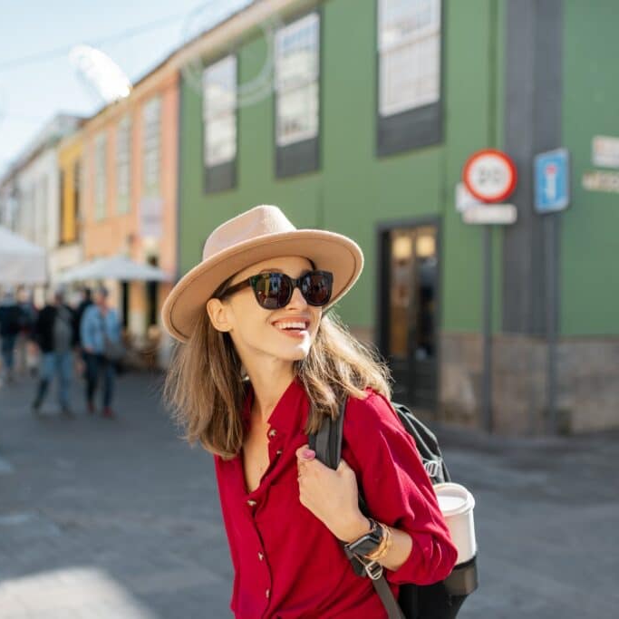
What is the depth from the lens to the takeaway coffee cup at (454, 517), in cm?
180.5
